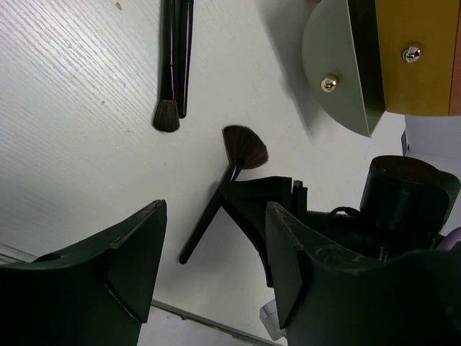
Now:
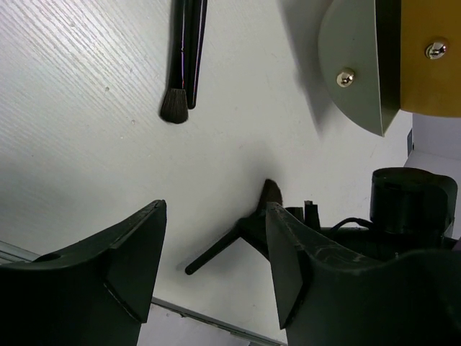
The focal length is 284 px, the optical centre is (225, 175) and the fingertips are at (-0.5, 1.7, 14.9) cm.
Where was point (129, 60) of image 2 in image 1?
[122, 76]
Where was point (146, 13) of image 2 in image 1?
[137, 32]
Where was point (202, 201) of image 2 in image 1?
[195, 204]
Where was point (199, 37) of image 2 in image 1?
[186, 53]
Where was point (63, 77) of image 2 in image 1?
[62, 94]
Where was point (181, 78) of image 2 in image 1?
[172, 90]
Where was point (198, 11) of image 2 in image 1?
[185, 29]
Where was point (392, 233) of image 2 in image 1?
[381, 227]
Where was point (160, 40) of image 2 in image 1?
[151, 56]
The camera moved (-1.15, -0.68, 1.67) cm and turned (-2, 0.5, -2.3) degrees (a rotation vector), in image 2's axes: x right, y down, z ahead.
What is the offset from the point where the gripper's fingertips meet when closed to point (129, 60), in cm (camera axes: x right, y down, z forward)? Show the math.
In image 1: (122, 76)
Lens distortion: small
Corrected for the turn = (122, 76) rotated by (2, -0.5, 2.3) degrees = (122, 60)
Disparity in x = 122 - 129 = -7 px, too small to triangulate
Depth ≈ 22.8 cm
Right of the camera = (x - centre x) × depth / focal length = (129 - 225) × 22.8 / 284 = -7.7 cm
Down from the camera = (y - centre y) × depth / focal length = (60 - 175) × 22.8 / 284 = -9.2 cm
From the fingertips = (right, down, depth) - fingertips = (-7.7, -9.2, 22.8) - (-0.5, 1.7, 14.9) = (-7.2, -10.9, 7.9) cm
Between the fingers? no
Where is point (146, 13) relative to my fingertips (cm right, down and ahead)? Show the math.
In image 1: (137, 32)
Lens distortion: small
Corrected for the turn = (137, 32) rotated by (2, -0.5, 2.3) degrees = (139, 15)
Disparity in x = 139 - 146 = -7 px, too small to triangulate
Depth ≈ 22.5 cm
Right of the camera ≈ -6.3 cm
Down from the camera ≈ -13.0 cm
From the fingertips = (right, down, depth) - fingertips = (-6.3, -13.0, 22.5) - (-0.5, 1.7, 14.9) = (-5.8, -14.7, 7.6) cm
Between the fingers? no
